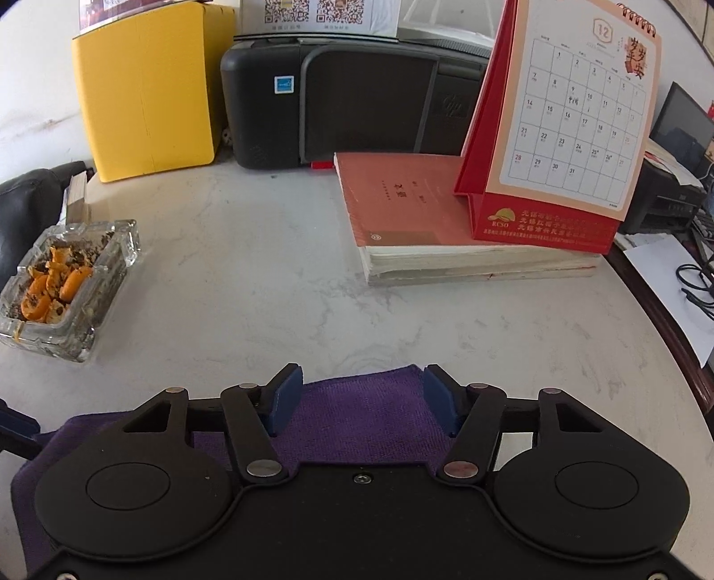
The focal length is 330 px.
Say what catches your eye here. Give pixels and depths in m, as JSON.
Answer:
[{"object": "black printer", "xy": [348, 98], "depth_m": 0.306}, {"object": "red desk calendar", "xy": [567, 133], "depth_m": 0.204}, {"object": "towel", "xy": [361, 410], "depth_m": 0.186}]

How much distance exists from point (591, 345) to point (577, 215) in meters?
0.12

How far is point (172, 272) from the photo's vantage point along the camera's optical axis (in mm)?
254

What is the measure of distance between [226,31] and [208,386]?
17.01 inches

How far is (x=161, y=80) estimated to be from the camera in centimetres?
28.2

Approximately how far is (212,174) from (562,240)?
0.40 metres

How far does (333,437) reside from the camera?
17.4cm

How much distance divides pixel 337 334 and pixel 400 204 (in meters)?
0.14

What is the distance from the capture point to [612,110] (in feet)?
0.61

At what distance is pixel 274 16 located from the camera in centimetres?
30.7

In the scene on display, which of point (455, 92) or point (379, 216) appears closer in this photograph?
point (379, 216)

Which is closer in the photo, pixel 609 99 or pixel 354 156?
pixel 609 99

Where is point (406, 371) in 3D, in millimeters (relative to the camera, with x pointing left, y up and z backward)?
(-29, -49, -207)

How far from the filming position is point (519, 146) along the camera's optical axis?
0.702ft

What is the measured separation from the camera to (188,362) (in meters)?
0.20

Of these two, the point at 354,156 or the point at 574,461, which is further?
the point at 354,156

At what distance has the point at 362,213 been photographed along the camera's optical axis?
0.27 metres

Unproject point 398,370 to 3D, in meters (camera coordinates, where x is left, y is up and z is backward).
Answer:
(-0.023, -0.048, -0.207)
